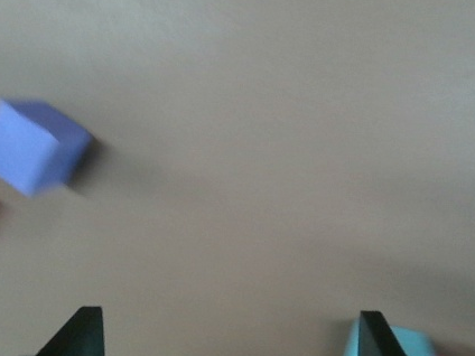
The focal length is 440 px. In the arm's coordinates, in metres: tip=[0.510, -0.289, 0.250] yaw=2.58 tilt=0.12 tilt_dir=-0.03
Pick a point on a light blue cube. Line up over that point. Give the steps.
Light blue cube: at (33, 147)
Where the gripper would land: (276, 194)
Offset right in the image ≈ -0.206 m
Offset up in the image ≈ 0.053 m
Image right, in the arm's axes = (cos(yaw), sin(yaw)) = (cos(2.58), sin(2.58)) = (-0.846, 0.533)
Image up, in the arm's axes = (-sin(yaw), cos(yaw)) = (-0.533, -0.846)
Move = offset right · image right + offset up · image up = -0.206 · (-0.846, 0.533) + 0.053 · (-0.533, -0.846) = (0.146, -0.155) m
New position = tip + move = (0.510, -0.289) + (0.146, -0.155) = (0.656, -0.444) m
Distance to move = √(0.146² + (-0.155)²) = 0.213 m
Lined up before moving (within 0.02 m)? 0.213 ≥ 0.02, so no
